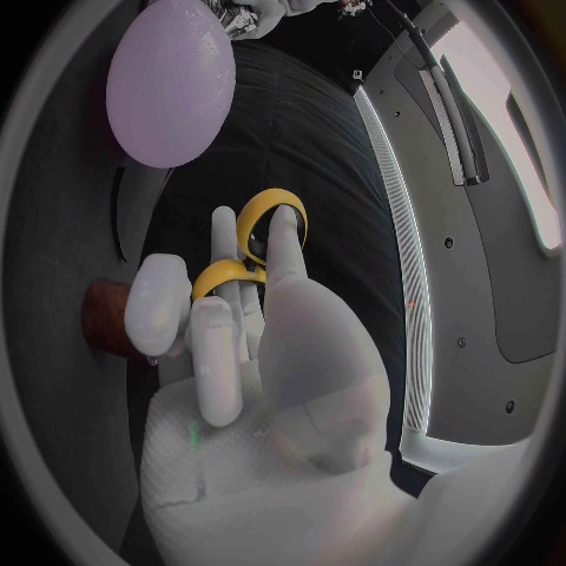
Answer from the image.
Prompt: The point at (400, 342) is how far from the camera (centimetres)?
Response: 103.1

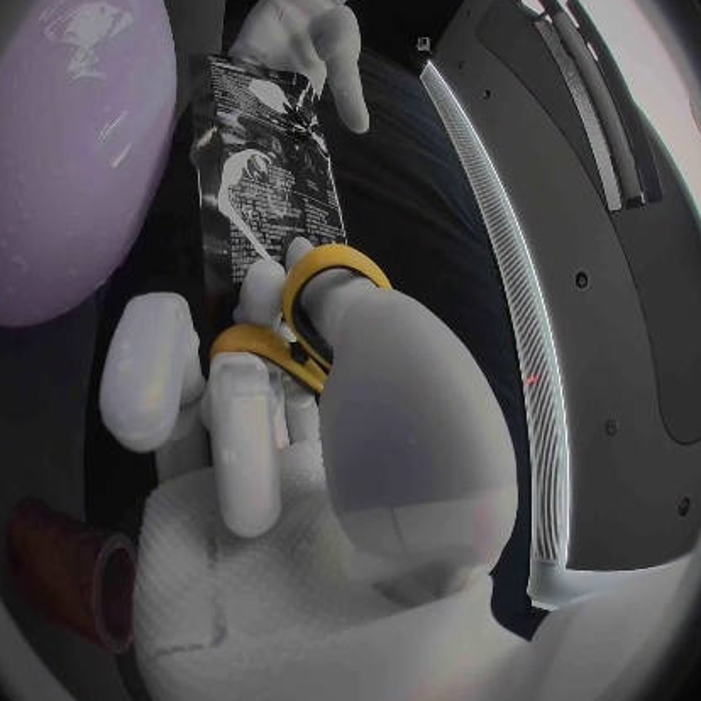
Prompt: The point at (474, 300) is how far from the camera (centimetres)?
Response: 108.5

